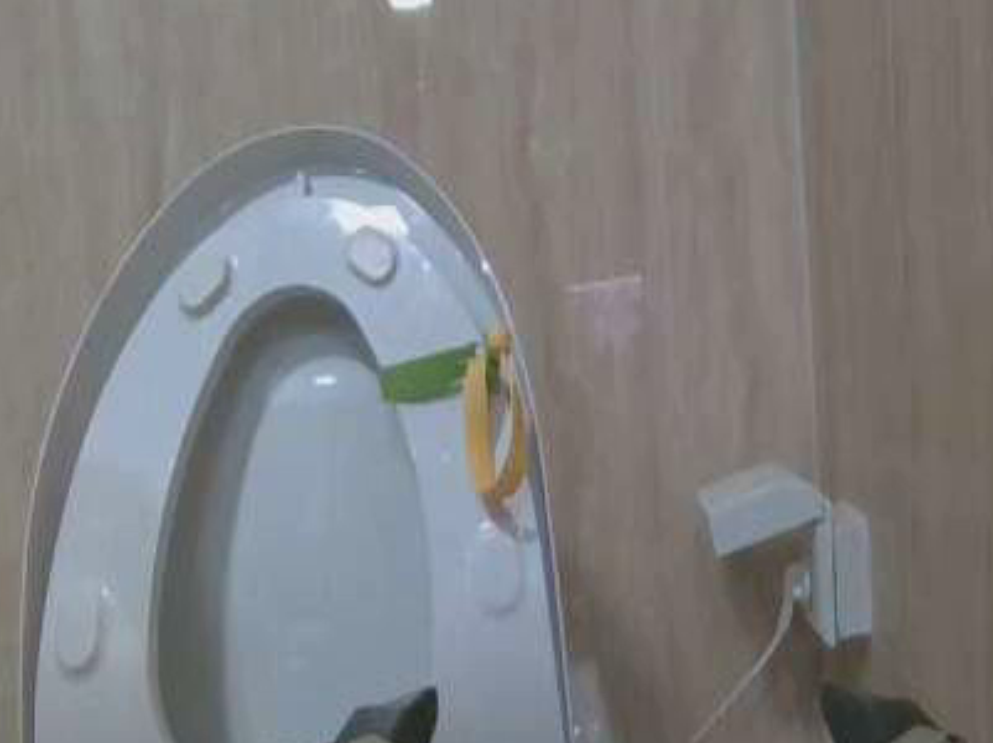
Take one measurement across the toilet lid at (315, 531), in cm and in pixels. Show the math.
Real size ≈ 37.3 cm
Edges: (26, 565), (545, 505)
Apparent size = √((545 − 26)² + (565 − 505)²) = 522 px
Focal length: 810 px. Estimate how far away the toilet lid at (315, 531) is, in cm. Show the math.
Depth = focal length × real size / apparent size = 810 × 37.3 / 522 = 57.9 cm
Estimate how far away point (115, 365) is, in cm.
60.9
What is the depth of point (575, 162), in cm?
90.4
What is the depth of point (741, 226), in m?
0.915
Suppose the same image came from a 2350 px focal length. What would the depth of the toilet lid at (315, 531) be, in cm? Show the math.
Depth = focal length × real size / apparent size = 2350 × 37.3 / 522 = 167.9 cm
